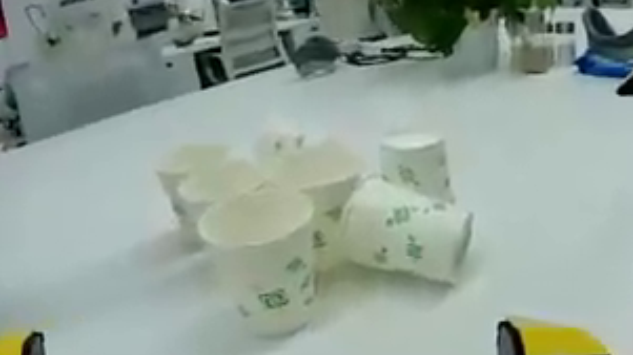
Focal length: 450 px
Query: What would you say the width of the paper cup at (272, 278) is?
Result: 6.0 cm
